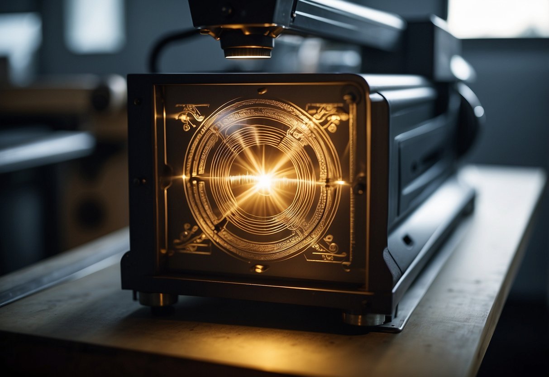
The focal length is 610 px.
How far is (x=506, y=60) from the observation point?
96.9 inches

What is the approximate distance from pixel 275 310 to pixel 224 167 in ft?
0.60

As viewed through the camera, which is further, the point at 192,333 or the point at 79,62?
the point at 79,62

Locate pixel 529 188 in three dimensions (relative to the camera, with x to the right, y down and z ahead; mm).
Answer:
(657, 1, 1572)

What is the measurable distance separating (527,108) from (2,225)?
2018 millimetres

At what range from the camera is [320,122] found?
25.1 inches

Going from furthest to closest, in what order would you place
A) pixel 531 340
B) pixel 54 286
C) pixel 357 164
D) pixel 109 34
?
pixel 109 34, pixel 531 340, pixel 54 286, pixel 357 164

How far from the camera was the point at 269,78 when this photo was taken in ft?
2.09

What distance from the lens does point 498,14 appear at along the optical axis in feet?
7.97

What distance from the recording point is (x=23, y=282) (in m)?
0.83

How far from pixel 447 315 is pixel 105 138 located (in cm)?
174

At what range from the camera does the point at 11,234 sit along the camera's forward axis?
2098mm

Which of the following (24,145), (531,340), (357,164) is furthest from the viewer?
(531,340)

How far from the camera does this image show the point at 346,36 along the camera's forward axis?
0.86 m

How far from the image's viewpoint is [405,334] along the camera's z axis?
0.64m

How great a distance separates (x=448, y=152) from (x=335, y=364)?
0.77 metres

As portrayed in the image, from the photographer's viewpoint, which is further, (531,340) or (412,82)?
(531,340)

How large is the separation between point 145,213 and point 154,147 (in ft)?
0.25

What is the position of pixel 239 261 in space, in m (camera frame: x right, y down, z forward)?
(-0.04, 0.08, 0.68)

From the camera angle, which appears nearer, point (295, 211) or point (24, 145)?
point (295, 211)

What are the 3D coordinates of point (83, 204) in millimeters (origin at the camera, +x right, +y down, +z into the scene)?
(-672, 57, 2145)

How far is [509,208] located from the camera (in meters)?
1.33

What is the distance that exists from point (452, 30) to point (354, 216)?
82.0 inches
